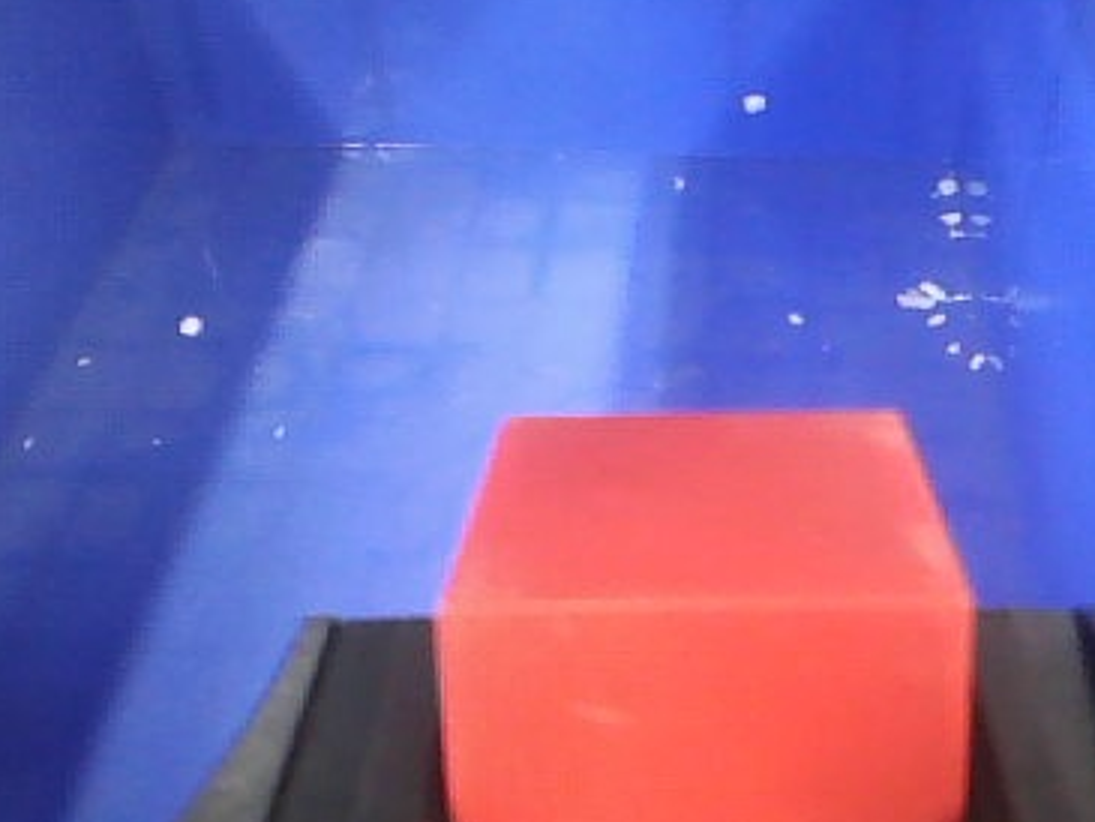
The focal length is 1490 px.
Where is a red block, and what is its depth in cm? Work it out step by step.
Pixel: (706, 631)
Opposite edges: (445, 726), (967, 726)
Size in pixels = 967 − 445 = 522 px
Actual size ≈ 3.5 cm
Distance = focal length × actual size ÷ size in pixels = 1490 × 3.5 ÷ 522 = 10.0 cm
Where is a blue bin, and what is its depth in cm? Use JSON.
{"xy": [319, 91], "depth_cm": 58.0}
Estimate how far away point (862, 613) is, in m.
0.096
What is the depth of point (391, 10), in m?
0.558
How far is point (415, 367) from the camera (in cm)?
49.5
